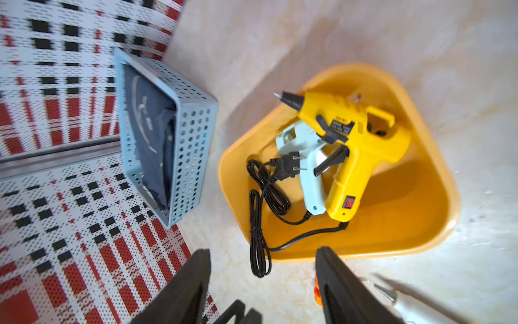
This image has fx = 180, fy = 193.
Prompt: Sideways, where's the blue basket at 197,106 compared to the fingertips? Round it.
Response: 10cm to the left

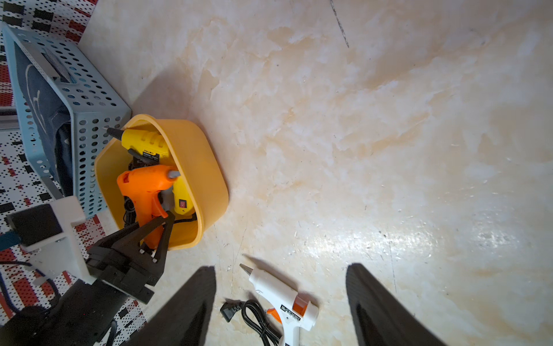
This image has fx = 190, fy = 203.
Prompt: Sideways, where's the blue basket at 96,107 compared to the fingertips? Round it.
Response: 28cm to the left

